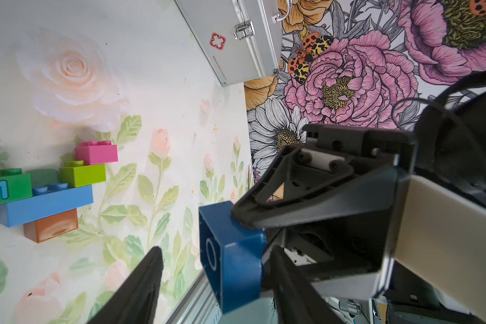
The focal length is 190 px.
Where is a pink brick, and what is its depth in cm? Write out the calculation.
Location: (93, 152)
Opposite edges: (95, 141), (97, 164)
Apparent size = √((97 − 95)² + (164 − 141)²) = 23 px
Actual size ≈ 2.5 cm
Depth = focal length × actual size ÷ apparent size = 190 × 2.5 ÷ 23 = 20.7 cm
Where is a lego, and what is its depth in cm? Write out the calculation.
Location: (54, 199)
Opposite edges: (39, 187), (48, 216)
Apparent size = √((48 − 39)² + (216 − 187)²) = 30 px
Actual size ≈ 2.6 cm
Depth = focal length × actual size ÷ apparent size = 190 × 2.6 ÷ 30 = 16.5 cm
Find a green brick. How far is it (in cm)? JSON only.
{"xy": [81, 175], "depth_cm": 19.5}
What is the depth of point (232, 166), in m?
0.589
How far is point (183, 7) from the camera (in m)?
0.389
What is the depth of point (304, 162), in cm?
13.3
